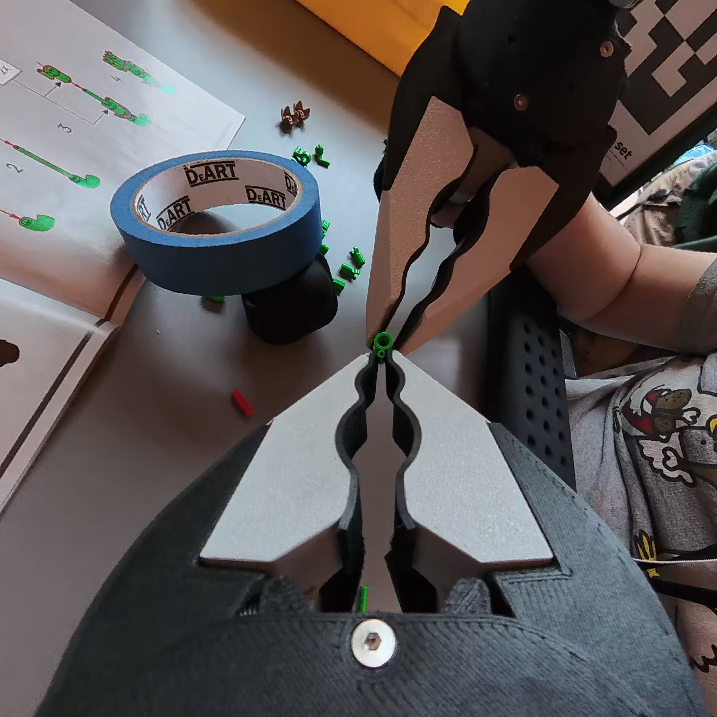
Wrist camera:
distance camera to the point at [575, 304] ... 0.36 m.
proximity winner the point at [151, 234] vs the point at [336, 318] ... The point at [151, 234].
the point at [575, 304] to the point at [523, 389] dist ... 0.14 m.
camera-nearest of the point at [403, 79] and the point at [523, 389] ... The point at [403, 79].
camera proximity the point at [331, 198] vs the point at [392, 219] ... The point at [392, 219].
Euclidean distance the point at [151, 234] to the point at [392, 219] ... 0.10 m.
